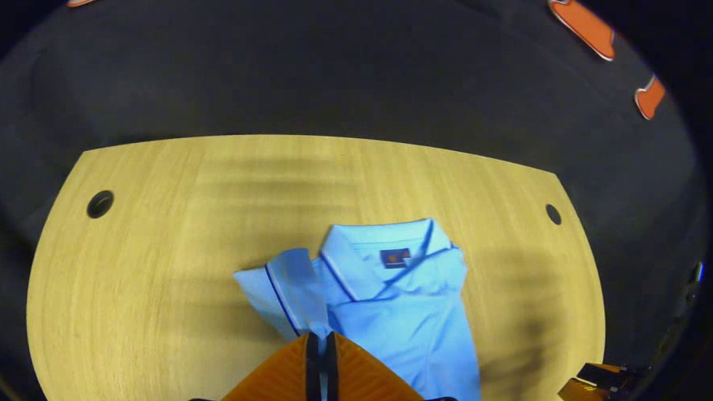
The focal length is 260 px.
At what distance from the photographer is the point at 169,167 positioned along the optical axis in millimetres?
330

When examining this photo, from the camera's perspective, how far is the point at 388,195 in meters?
0.366

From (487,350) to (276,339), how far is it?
0.269m

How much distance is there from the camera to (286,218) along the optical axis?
0.313m

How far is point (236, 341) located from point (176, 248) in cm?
15.4

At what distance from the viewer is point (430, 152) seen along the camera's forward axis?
0.443 m

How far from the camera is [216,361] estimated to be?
18.7 cm

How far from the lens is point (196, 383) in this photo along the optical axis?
6.45 inches

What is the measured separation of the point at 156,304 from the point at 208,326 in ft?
0.257

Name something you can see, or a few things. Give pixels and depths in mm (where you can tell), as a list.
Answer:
- wooden table [146,287]: 217 mm
- light blue polo shirt [406,311]

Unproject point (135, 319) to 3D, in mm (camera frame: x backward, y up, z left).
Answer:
(-188, -155, 264)

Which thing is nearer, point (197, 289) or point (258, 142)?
point (197, 289)

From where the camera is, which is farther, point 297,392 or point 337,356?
point 337,356

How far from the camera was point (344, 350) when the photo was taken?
11.0 centimetres

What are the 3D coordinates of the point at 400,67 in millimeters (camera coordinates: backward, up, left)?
(-289, 197, -63)

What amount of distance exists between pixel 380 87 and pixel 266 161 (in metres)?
0.205

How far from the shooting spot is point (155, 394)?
5.29 inches

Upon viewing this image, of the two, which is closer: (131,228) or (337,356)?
(337,356)
